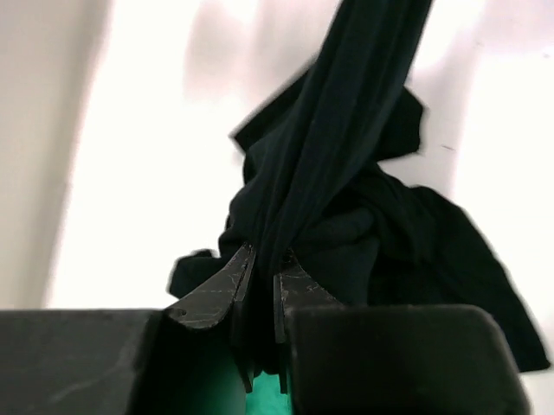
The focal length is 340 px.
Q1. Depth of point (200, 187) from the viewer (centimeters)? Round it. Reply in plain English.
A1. About 45 centimeters.

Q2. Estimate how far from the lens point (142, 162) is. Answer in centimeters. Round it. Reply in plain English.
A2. I'd say 49 centimeters.

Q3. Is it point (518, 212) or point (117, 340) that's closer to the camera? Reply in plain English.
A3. Point (117, 340), I think.

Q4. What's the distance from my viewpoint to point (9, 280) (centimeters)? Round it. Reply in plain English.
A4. 50 centimeters.

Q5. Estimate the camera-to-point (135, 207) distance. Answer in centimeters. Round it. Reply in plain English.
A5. Maybe 49 centimeters.

